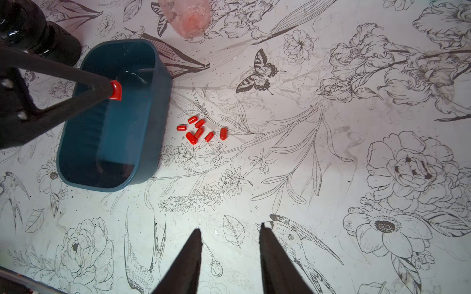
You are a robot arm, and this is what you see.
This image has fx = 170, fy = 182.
**Please report the up or down distance, in the wrist camera image, between the gripper's pointing line and the pink bottle at (195, 16).**
154 mm up

**Is the dark teal storage box at (108, 152) inside 160 mm of the manipulator's finger tips?**
no

**Which direction, left or right, aligns the end effector with the pink bottle at (195, 16)?**
left

**if the hand moves 600 mm straight ahead, does it still fall short of the pink bottle at (195, 16)**
no

